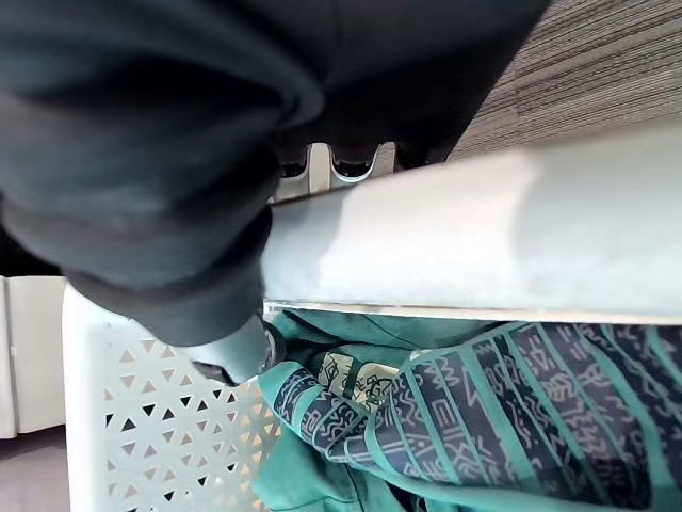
Q1. Looking at this photo, what's the depth of pixel <631, 312>?
A1. 51 millimeters

Q2. How far does the camera sit from pixel <356, 424>?
A2. 153 millimeters

Q3. Pixel <52, 239>: less than 24 millimeters from camera? (Y/N)
A3. N

Q4. Between pixel <128, 479> and pixel <345, 193>, which is at greater depth?
A4. Pixel <128, 479>

Q5. Does pixel <252, 354> or pixel <205, 481> sit farther from the camera?
A5. Pixel <205, 481>

